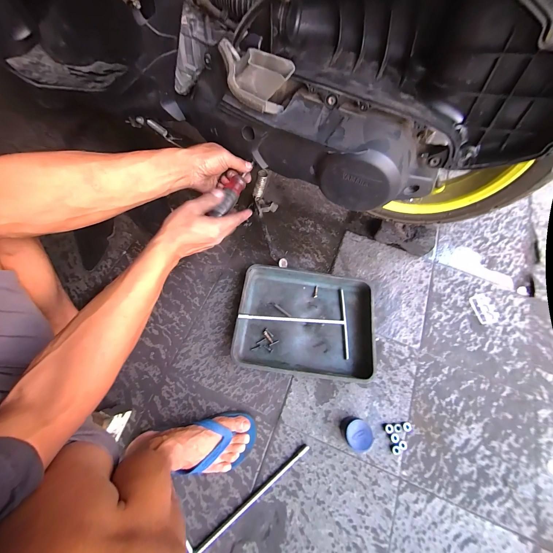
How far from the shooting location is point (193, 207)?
358 millimetres

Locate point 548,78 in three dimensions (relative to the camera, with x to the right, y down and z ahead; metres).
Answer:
(0.305, -0.221, 0.260)

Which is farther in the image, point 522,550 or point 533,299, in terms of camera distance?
point 533,299

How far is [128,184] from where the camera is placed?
0.338 meters

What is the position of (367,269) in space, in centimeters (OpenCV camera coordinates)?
(27.9, -2.1, 71.4)

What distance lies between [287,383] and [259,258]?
35.8 centimetres

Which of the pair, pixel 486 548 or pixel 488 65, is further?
pixel 486 548

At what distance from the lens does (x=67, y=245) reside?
2.257 ft

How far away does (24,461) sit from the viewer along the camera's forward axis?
0.627 feet

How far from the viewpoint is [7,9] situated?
1.797 feet

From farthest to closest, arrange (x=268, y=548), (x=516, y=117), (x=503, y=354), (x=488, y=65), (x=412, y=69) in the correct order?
(x=503, y=354)
(x=268, y=548)
(x=412, y=69)
(x=516, y=117)
(x=488, y=65)

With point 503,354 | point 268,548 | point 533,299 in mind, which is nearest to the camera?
point 268,548

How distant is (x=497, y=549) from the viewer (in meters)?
0.480

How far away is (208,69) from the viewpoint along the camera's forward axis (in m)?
0.398

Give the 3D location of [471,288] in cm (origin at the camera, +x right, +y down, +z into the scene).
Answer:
(58.9, 3.7, 70.2)

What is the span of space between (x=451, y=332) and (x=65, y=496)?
2.633ft

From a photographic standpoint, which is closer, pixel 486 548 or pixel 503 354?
pixel 486 548

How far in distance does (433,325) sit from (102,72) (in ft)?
3.506

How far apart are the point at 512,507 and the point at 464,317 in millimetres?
419

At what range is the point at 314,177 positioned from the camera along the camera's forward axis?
444 millimetres

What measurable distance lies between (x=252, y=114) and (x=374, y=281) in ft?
1.781

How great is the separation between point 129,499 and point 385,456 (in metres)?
0.547

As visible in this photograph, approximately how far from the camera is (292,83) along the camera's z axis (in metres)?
0.380
